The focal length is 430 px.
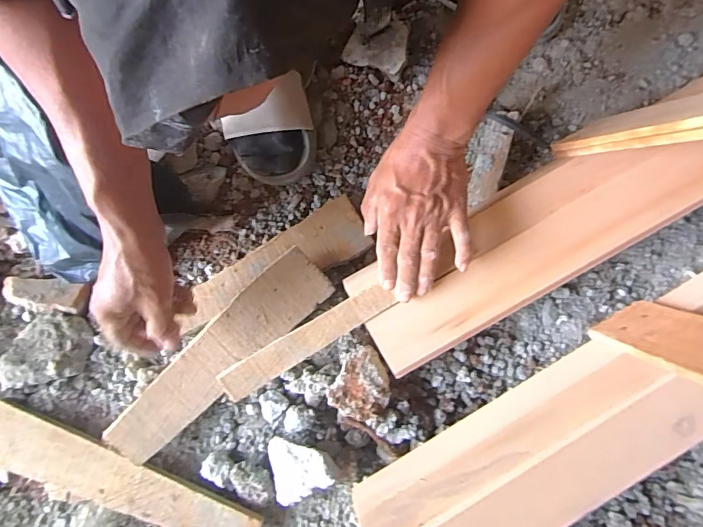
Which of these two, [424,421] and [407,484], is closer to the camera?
[407,484]

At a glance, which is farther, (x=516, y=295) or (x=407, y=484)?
(x=516, y=295)

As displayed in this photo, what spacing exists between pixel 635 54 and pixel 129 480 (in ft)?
2.566

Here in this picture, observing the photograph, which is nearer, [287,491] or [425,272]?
[425,272]

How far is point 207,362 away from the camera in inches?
18.14

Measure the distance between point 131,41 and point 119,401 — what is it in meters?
0.427

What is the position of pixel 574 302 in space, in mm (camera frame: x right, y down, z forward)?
(246, 43, 471)

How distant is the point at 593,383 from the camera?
1.193 ft

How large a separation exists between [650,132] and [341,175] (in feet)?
1.098

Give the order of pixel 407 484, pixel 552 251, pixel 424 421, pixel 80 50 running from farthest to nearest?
pixel 424 421 → pixel 552 251 → pixel 407 484 → pixel 80 50

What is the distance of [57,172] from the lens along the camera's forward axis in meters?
0.372

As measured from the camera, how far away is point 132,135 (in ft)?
0.737

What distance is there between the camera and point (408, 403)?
0.458 m

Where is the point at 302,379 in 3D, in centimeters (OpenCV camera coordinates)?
(-5.4, 12.6, 46.7)

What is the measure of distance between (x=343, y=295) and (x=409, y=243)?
5.87 inches

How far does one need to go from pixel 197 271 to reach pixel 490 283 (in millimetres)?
335

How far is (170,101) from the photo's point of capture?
203mm

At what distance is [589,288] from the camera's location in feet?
1.558

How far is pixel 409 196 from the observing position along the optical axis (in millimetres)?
367

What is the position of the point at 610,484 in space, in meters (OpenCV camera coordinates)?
(0.217, 0.185, 0.361)

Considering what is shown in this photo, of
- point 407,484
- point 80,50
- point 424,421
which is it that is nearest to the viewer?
point 80,50

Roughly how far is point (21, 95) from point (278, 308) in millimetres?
294

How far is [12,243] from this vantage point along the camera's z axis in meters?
0.494
